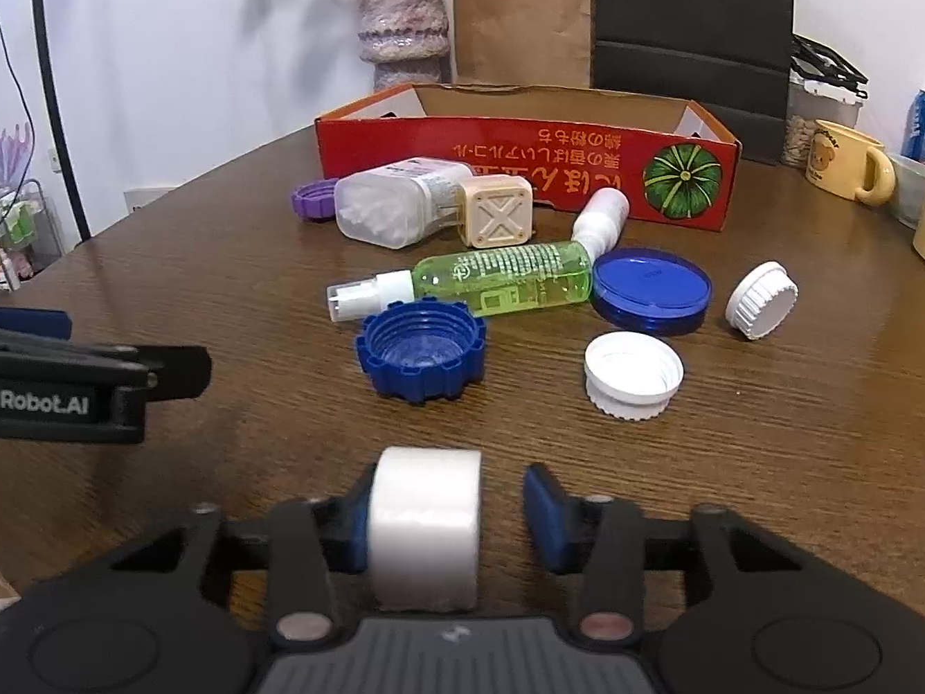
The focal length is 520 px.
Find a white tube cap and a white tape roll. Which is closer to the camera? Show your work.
White tube cap: pixel (766, 296), depth ≈ 21.5 cm
White tape roll: pixel (423, 508), depth ≈ 10.3 cm
Compare the depths: 10.3 < 21.5
Closer: white tape roll
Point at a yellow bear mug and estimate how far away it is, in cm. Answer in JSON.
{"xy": [850, 165], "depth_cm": 43.5}
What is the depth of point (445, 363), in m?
0.20
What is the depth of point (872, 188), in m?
0.43
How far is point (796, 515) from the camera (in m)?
0.15
